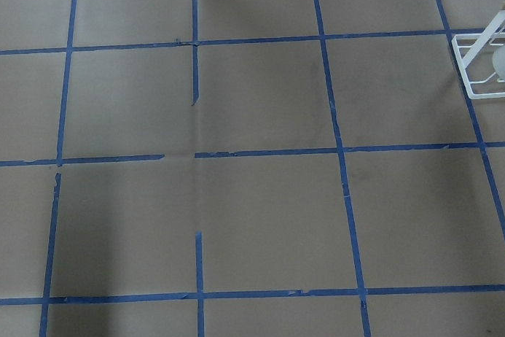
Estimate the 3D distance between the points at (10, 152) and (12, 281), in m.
0.23
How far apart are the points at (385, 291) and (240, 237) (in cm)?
23.4
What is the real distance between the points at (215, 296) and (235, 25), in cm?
52.0
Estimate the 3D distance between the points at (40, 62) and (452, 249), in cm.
79.6
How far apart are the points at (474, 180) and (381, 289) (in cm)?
25.0
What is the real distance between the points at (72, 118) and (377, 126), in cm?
54.4
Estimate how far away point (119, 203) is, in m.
0.86
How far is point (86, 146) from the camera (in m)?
0.91
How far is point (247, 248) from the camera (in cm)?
81.1
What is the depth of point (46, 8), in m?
1.04
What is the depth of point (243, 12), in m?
1.00
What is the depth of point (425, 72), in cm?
93.2
